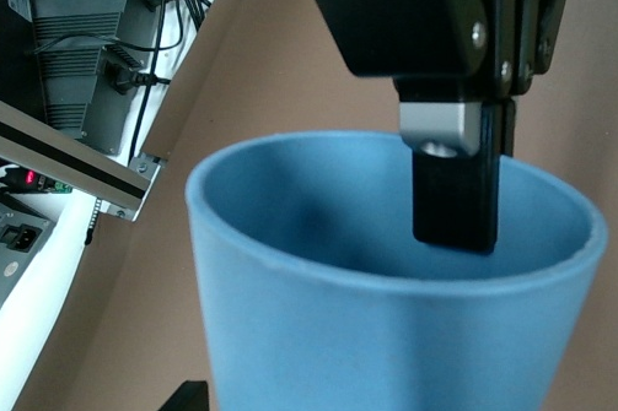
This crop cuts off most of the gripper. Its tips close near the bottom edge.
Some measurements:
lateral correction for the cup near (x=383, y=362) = right
